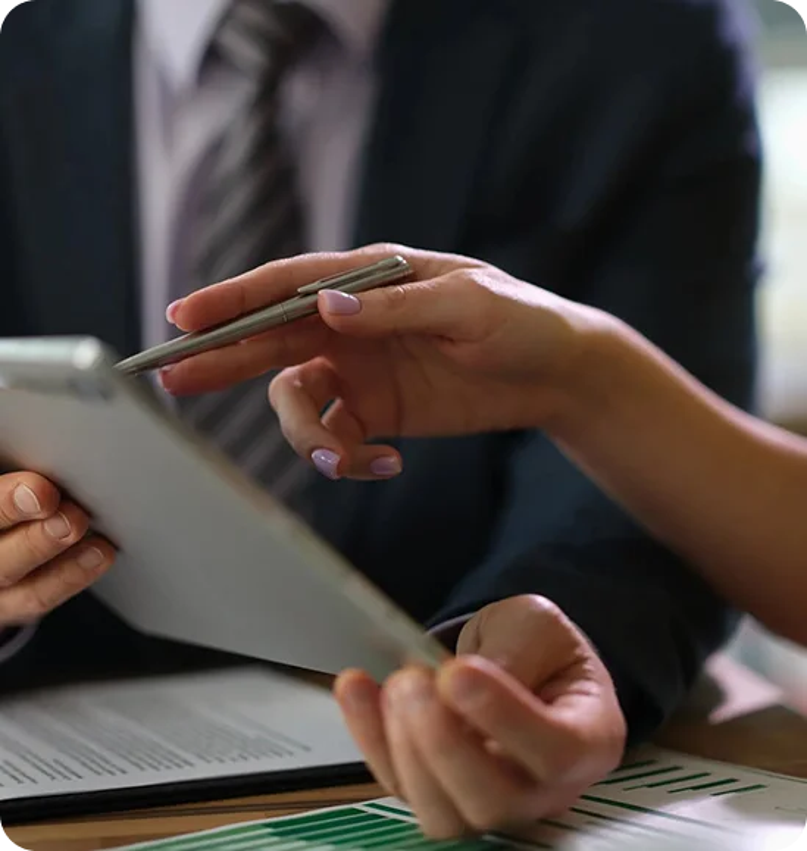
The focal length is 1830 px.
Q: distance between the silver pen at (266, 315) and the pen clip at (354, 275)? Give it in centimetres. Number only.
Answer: 3.9
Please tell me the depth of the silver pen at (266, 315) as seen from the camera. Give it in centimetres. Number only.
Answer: 73.5
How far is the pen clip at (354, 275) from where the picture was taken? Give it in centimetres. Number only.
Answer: 73.3
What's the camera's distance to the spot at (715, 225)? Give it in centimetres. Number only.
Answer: 105.1
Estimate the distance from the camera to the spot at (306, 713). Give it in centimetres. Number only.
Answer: 82.7
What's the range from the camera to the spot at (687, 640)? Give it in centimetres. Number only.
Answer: 83.6
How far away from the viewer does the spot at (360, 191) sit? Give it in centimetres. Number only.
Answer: 107.7
